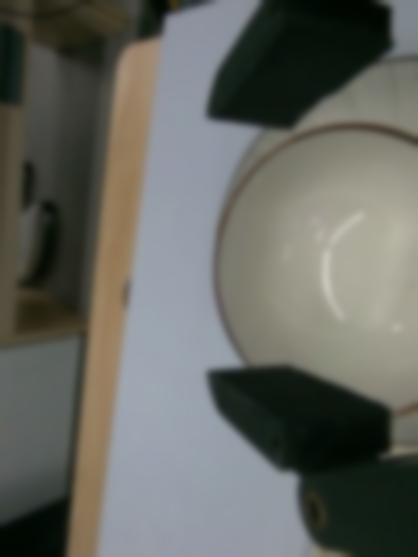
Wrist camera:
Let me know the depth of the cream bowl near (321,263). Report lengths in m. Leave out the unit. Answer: 0.216
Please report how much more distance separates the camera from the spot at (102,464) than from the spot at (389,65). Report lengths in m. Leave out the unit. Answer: 0.274
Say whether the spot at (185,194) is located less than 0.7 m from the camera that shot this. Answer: Yes
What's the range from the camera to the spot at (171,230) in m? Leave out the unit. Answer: 0.315
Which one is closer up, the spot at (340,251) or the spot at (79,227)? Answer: spot at (340,251)
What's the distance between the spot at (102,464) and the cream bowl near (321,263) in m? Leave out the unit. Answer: 0.379
